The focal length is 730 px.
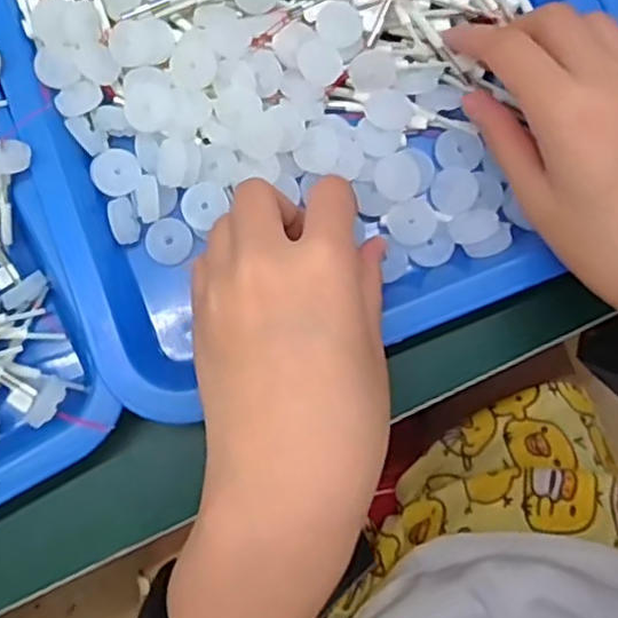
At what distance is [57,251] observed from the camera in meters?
0.30

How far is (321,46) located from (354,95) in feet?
0.10

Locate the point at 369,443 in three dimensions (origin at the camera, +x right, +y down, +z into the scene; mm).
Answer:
(19, 42, 251)

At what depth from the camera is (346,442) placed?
245 mm

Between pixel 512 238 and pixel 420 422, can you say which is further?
pixel 420 422

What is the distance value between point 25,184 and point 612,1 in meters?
0.32

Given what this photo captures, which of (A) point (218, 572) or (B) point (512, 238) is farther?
(B) point (512, 238)

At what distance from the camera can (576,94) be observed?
0.890 feet

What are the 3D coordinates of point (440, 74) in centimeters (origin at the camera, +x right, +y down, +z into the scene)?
(6.1, -11.0, 33.6)

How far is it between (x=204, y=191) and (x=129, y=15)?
0.09m

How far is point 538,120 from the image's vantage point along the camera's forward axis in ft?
0.90

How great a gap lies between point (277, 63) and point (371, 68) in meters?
0.04

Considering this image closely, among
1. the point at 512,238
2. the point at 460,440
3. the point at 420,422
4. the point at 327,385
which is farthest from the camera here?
the point at 420,422

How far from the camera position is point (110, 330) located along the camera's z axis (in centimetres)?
29.7

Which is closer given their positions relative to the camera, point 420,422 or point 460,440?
point 460,440

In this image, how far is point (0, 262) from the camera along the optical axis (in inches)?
12.24

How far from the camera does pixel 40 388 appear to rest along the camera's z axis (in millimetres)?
298

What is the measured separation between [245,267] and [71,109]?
125 millimetres

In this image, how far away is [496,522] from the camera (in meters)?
0.57

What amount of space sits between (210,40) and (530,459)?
412 mm

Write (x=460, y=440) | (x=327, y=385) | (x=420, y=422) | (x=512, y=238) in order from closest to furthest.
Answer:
(x=327, y=385) → (x=512, y=238) → (x=460, y=440) → (x=420, y=422)

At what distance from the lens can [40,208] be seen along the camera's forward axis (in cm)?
30.0

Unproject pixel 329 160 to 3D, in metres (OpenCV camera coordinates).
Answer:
(0.009, -0.067, 0.321)
